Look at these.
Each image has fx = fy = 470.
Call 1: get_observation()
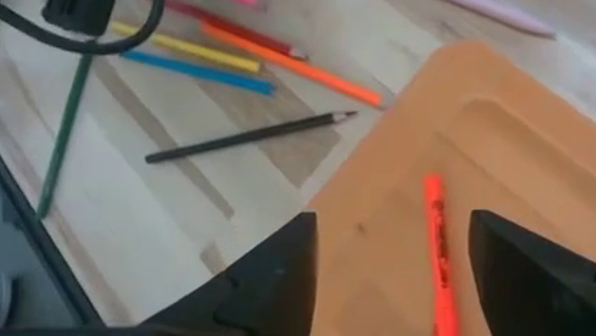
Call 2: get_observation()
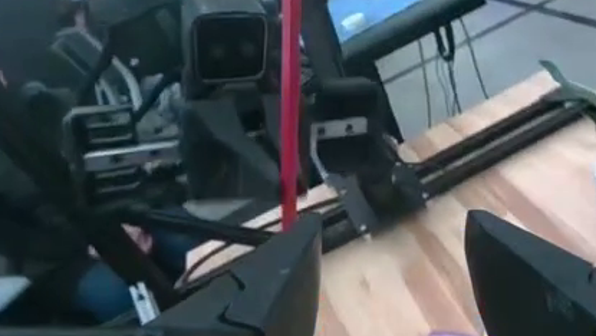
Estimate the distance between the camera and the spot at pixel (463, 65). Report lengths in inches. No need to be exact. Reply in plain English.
The spot at pixel (463, 65) lies at roughly 115in from the camera.

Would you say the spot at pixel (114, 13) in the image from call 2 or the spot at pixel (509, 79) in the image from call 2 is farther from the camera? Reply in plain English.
Measured from the camera, the farther of the spot at pixel (114, 13) in the image from call 2 and the spot at pixel (509, 79) in the image from call 2 is the spot at pixel (509, 79) in the image from call 2.

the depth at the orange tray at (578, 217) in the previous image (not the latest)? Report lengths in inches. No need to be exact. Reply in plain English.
The camera's distance to the orange tray at (578, 217) in the previous image (not the latest) comes out to 9in.

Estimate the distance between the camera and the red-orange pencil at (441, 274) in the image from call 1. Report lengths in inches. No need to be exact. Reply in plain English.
The distance between the lens and the red-orange pencil at (441, 274) in the image from call 1 is 10in.

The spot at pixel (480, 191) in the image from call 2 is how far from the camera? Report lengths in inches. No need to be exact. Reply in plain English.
The spot at pixel (480, 191) in the image from call 2 has a depth from the camera of 27in.

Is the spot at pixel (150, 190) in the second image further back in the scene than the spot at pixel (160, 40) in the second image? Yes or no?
No

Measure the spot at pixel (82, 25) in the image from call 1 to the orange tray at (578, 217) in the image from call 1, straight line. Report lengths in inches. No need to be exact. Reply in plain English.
The orange tray at (578, 217) in the image from call 1 lies at a distance from the spot at pixel (82, 25) in the image from call 1 of about 12in.

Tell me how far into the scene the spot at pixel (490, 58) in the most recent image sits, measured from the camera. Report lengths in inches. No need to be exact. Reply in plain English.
The depth of the spot at pixel (490, 58) in the most recent image is 113in.

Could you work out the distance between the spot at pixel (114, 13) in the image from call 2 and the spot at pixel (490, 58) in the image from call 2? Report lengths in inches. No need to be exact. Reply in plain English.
The spot at pixel (490, 58) in the image from call 2 lies at a distance from the spot at pixel (114, 13) in the image from call 2 of about 116in.

